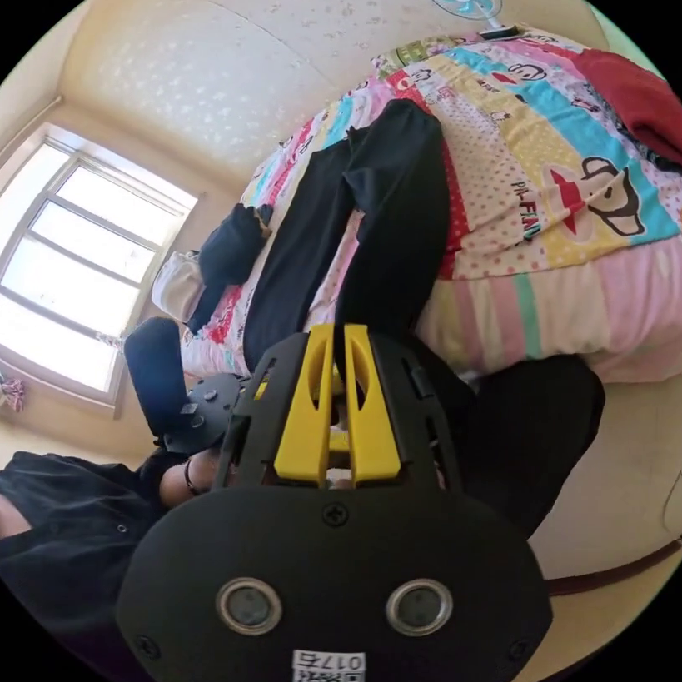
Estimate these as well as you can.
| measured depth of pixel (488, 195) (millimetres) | 265 |
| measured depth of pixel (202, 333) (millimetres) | 854 |
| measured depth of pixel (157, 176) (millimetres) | 1300 |
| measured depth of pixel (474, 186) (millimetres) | 288 |
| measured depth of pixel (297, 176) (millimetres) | 790 |
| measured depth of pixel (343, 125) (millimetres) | 743 |
